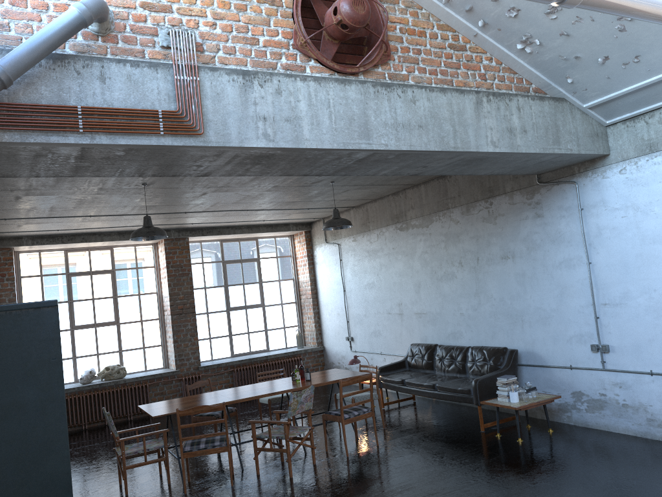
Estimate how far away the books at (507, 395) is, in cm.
765.4
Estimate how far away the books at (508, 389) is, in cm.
767.7
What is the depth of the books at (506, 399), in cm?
765.0
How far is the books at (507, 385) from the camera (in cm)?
767.8
